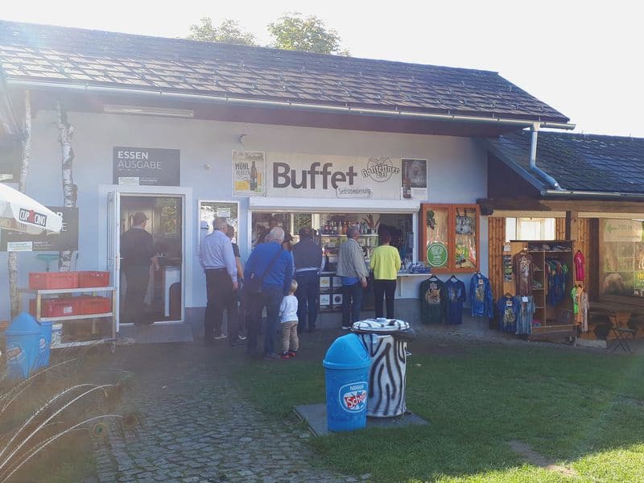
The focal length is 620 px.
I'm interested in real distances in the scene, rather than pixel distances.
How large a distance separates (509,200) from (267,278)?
5548 millimetres

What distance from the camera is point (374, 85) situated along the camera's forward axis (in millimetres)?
10750

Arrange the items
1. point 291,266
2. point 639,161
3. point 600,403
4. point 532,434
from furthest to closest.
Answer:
point 639,161, point 291,266, point 600,403, point 532,434

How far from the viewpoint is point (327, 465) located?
4.73m

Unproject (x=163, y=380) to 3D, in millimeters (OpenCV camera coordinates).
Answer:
(-1870, 1633, 7320)

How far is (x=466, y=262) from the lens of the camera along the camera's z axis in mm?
11906

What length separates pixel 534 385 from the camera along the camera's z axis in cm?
743

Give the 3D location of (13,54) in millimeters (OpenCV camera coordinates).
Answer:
(-4224, -2561, 8516)

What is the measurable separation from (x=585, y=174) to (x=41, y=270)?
9845 mm

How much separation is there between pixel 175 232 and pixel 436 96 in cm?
502

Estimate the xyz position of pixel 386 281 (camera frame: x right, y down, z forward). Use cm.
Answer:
(112, 69, 1076)

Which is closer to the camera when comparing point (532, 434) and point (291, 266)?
point (532, 434)

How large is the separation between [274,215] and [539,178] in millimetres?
4656

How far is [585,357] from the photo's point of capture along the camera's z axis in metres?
9.93

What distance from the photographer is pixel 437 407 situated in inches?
244

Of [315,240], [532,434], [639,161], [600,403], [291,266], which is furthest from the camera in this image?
[639,161]

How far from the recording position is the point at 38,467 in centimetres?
452

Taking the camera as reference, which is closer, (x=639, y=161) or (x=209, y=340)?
(x=209, y=340)

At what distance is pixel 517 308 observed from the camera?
11758 mm

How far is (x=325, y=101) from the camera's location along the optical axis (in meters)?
9.34

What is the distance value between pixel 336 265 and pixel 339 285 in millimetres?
398

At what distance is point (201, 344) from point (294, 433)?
4181 mm
